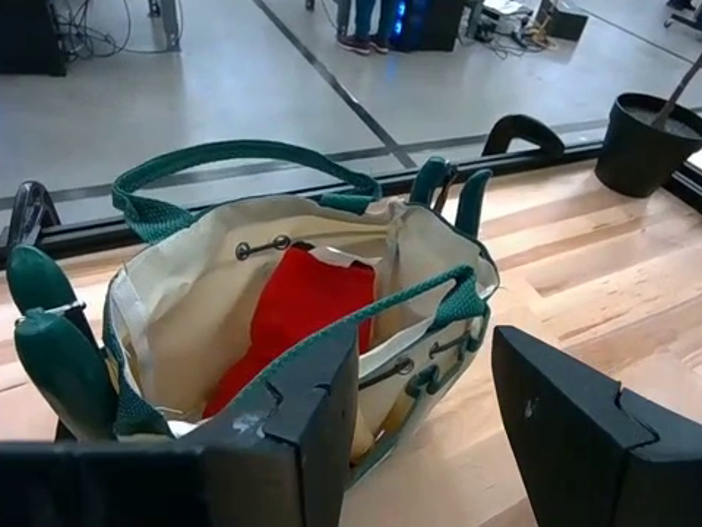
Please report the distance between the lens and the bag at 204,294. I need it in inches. Approximately 10.1 in.
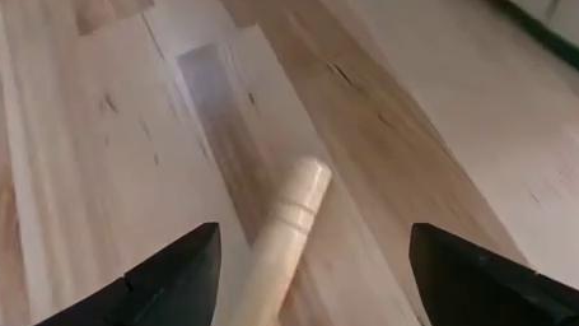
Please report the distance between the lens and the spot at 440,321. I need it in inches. Approximately 3.6 in.
